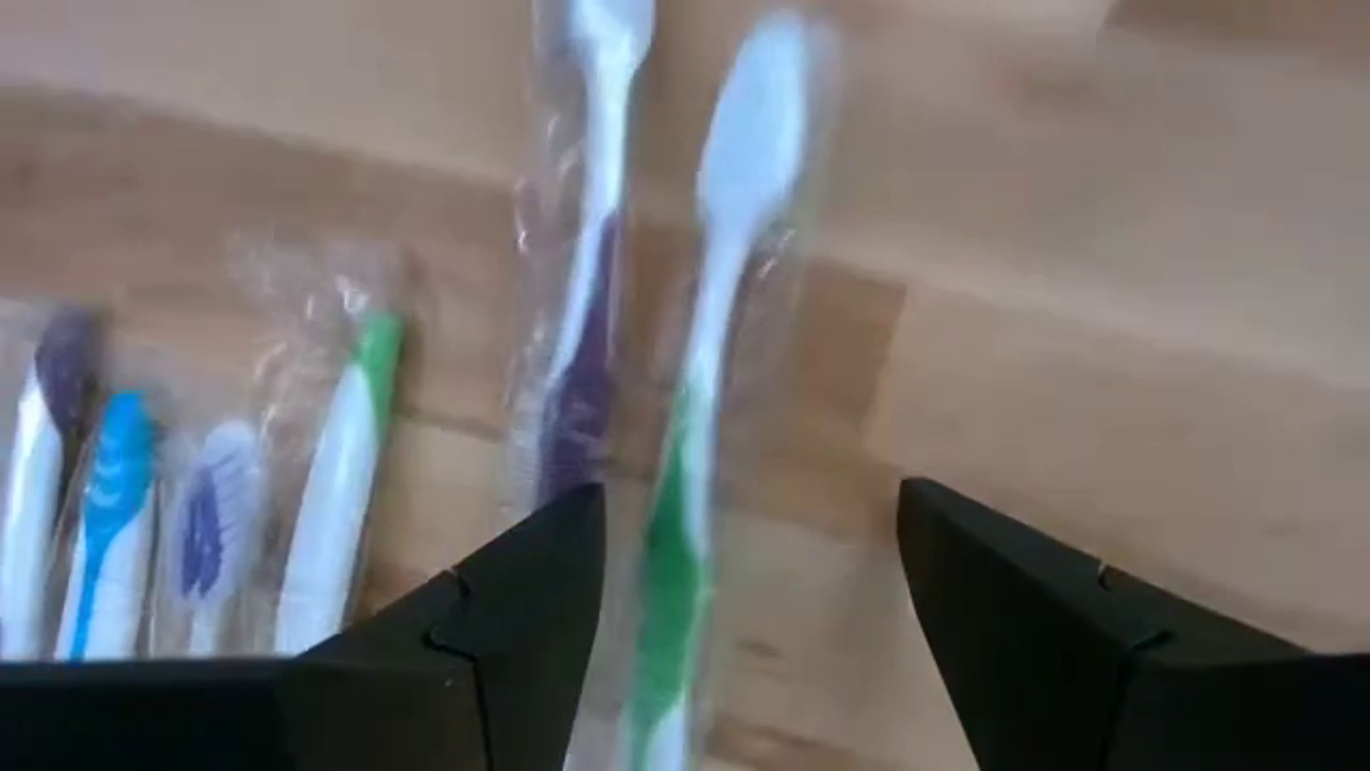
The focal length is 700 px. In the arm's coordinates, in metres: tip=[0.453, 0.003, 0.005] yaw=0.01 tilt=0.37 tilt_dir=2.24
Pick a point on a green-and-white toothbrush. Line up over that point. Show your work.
Green-and-white toothbrush: pixel (690, 493)
Where the gripper would land: (773, 492)
Error right in the image ≈ -0.013 m
Error up in the image ≈ -0.001 m
Image right, in the arm's axes = (cos(yaw), sin(yaw)) = (cos(0.01), sin(0.01)) = (1.000, 0.010)
Image up, in the arm's axes = (-sin(yaw), cos(yaw)) = (-0.010, 1.000)
Move = error right × image right + error up × image up = -0.013 × (1.000, 0.010) + (-0.001) × (-0.010, 1.000) = (-0.013, -0.001) m
Goal = tip + move = (0.453, 0.003) + (-0.013, -0.001) = (0.440, 0.002) m
Distance to move = √((-0.013)² + (-0.001)²) = 0.013 m
Lined up before moving (within 0.02 m)? 0.013 < 0.02, so yes
